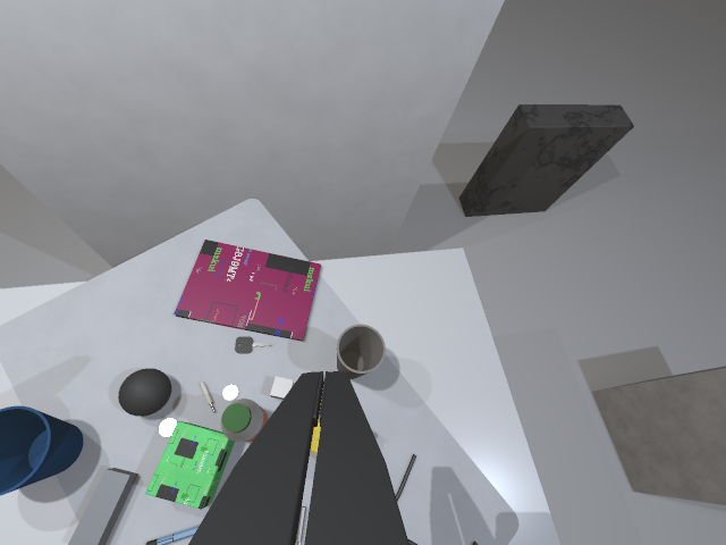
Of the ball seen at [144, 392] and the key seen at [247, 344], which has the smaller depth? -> the ball
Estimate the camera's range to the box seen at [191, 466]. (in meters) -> ~0.440 m
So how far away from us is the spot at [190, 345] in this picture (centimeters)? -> ~55.3 cm
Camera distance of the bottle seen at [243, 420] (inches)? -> ~15.6 in
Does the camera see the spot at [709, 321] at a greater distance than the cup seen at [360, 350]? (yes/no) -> yes
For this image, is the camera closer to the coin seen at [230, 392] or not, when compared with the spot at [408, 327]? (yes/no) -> yes
